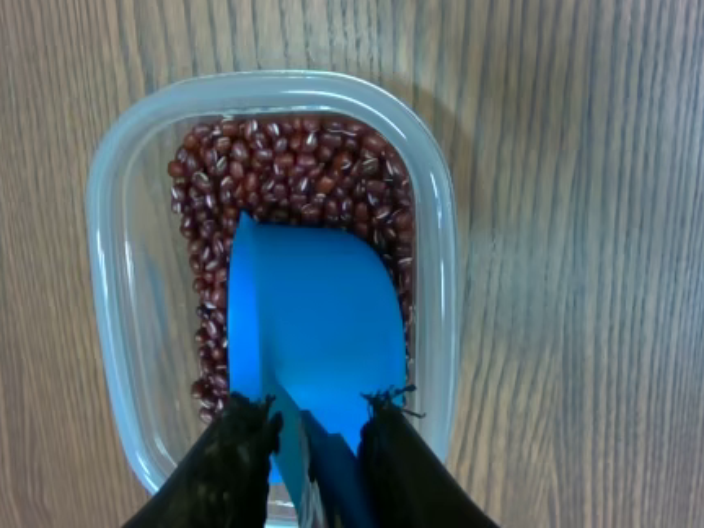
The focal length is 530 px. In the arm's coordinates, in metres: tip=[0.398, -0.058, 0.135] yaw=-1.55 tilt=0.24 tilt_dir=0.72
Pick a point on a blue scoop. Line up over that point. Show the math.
Blue scoop: pixel (315, 325)
Where the gripper would land: (356, 305)
Gap right in the image ≈ -0.011 m
Gap up in the image ≈ -0.004 m
Image right, in the arm's axes = (cos(yaw), sin(yaw)) = (cos(-1.55), sin(-1.55)) = (0.021, -1.000)
Image up, in the arm's axes = (-sin(yaw), cos(yaw)) = (1.000, 0.021)
Move = gap right * image right + gap up * image up = -0.011 * (0.021, -1.000) + (-0.004) * (1.000, 0.021) = (-0.004, 0.011) m
Target = tip + move = (0.398, -0.058) + (-0.004, 0.011) = (0.394, -0.047) m
Distance to move = sqrt((-0.004)^2 + 0.011^2) = 0.012 m
Already lined up (within 0.02 m)? 0.012 < 0.02, so yes
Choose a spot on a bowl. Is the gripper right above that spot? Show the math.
Bowl: pixel (149, 321)
Where the gripper would land: (356, 305)
Gap right in the image ≈ -0.078 m
Gap up in the image ≈ -0.021 m
Image right, in the arm's axes = (cos(yaw), sin(yaw)) = (cos(-1.55), sin(-1.55)) = (0.021, -1.000)
Image up, in the arm's axes = (-sin(yaw), cos(yaw)) = (1.000, 0.021)
Move = gap right * image right + gap up * image up = -0.078 * (0.021, -1.000) + (-0.021) * (1.000, 0.021) = (-0.023, 0.078) m
Target = tip + move = (0.398, -0.058) + (-0.023, 0.078) = (0.375, 0.020) m
Distance to move = sqrt((-0.023)^2 + 0.078^2) = 0.081 m
Lined up (within 0.02 m)? 0.081 >= 0.02, so no
